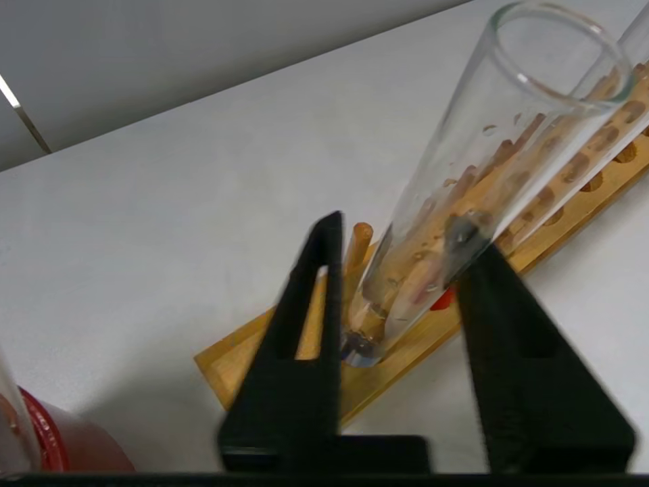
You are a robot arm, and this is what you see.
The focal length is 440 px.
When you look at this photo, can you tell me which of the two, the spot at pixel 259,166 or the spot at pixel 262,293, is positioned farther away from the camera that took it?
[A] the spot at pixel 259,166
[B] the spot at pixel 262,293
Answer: A
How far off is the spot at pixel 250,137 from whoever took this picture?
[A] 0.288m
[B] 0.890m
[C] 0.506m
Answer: A
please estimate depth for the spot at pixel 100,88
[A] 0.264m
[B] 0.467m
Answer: A
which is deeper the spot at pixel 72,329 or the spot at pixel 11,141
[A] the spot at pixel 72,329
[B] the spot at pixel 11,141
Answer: B
